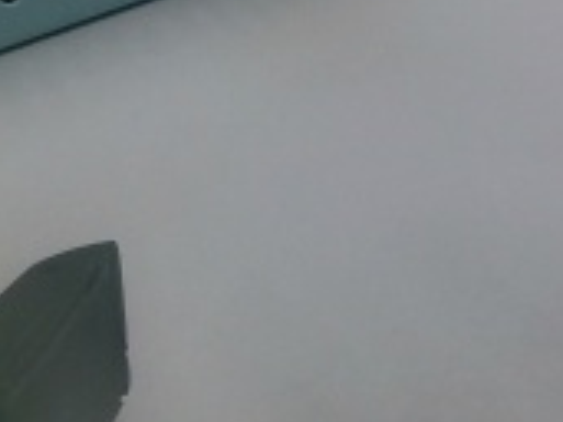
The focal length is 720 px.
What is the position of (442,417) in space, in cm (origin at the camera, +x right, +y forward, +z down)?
(3.8, 16.3, 4.8)

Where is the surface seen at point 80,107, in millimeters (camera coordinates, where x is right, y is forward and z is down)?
(-73, 267, -38)

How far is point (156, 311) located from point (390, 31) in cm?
15.7

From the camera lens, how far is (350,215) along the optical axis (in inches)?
8.45

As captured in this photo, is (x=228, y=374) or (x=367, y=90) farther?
(x=367, y=90)

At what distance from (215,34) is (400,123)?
9.5 centimetres

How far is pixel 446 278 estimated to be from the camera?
194 mm

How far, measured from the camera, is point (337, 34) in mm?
291

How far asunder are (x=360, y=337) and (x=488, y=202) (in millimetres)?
63

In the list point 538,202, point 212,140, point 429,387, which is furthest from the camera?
point 212,140

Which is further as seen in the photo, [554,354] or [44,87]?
[44,87]

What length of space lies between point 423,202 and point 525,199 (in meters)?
0.03

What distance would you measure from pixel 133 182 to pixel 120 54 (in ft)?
0.26

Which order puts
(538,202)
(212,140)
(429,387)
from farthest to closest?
(212,140) → (538,202) → (429,387)

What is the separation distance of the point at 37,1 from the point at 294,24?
0.10 meters

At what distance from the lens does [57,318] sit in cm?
8.0

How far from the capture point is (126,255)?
21.1 cm

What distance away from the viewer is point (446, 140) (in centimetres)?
23.6

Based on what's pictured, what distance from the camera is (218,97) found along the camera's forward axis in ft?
0.87

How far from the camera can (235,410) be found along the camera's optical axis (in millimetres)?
170

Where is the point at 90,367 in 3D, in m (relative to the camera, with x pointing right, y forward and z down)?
(-0.023, 0.086, 0.019)

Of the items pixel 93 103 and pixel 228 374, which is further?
pixel 93 103

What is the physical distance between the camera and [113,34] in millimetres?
303
